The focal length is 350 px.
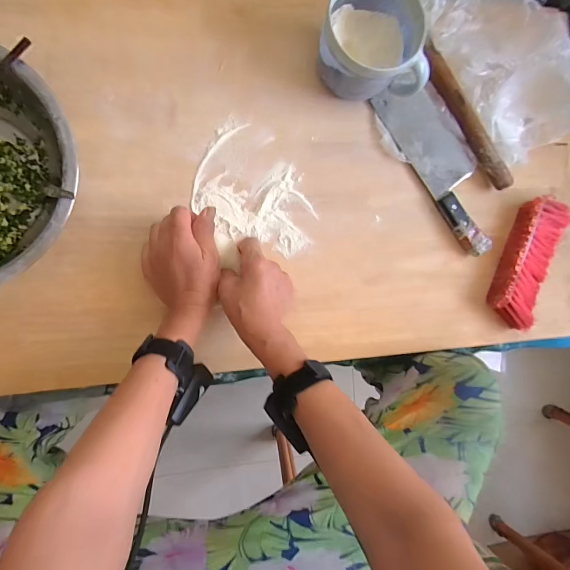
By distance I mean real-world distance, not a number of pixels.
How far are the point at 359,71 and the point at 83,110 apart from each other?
33.5 centimetres

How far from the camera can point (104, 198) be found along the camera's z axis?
17.06 inches

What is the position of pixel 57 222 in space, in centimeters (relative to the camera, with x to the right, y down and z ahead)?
(-24.1, -6.7, 37.1)

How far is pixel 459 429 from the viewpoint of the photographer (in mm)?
410

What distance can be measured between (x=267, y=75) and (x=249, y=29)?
0.063m

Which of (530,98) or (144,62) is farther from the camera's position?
(530,98)

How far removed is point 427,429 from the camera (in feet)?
1.362

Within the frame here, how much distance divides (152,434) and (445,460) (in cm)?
31.9

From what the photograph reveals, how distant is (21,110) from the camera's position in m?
0.416

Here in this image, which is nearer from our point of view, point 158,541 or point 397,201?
point 158,541

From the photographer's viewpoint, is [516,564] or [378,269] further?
[516,564]

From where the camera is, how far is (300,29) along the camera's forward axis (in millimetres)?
471

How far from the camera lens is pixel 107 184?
0.433 meters

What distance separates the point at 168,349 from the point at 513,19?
0.637 metres

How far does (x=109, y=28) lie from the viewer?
44.4 centimetres

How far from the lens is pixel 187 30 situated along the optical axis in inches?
18.04

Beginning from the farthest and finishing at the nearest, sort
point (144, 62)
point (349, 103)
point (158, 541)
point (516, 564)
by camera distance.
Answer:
point (516, 564), point (349, 103), point (144, 62), point (158, 541)

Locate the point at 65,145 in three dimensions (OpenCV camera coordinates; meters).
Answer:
(-0.233, -0.149, 0.373)

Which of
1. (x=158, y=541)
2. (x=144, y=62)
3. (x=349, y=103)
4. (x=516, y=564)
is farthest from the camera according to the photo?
(x=516, y=564)

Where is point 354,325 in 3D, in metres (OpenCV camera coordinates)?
(0.096, 0.057, 0.488)

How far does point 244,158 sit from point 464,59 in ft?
1.091

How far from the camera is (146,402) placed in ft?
1.014

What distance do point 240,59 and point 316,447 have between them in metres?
0.478
